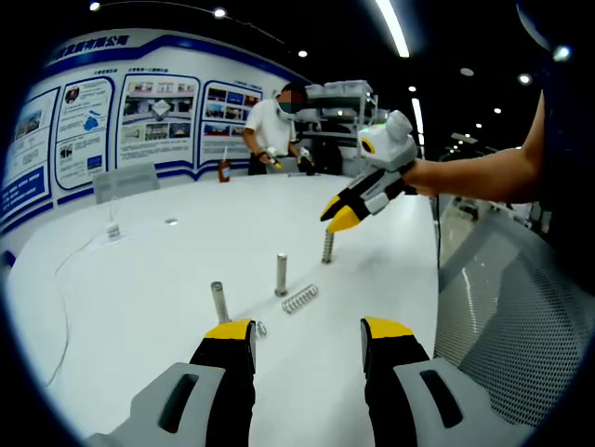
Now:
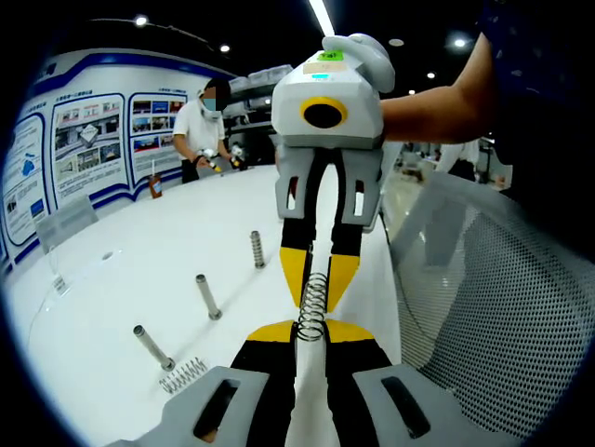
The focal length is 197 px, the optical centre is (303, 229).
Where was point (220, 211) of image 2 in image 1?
[289, 208]
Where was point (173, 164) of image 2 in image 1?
[242, 154]
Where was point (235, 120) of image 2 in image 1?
[308, 125]
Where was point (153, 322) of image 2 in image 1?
hidden
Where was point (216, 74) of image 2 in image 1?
[291, 77]
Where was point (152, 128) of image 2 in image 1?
[224, 116]
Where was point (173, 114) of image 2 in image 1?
[247, 107]
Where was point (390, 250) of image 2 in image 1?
[438, 275]
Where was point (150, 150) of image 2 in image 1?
[219, 136]
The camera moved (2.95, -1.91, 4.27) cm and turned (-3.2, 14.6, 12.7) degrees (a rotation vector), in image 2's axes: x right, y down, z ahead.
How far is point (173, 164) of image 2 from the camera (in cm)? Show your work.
In image 1: (242, 154)
Lens distortion: too large to triangulate
Estimated depth ≈ 202.7 cm
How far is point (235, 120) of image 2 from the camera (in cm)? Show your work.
In image 1: (308, 125)
Lens distortion: too large to triangulate
Estimated depth ≈ 213.1 cm
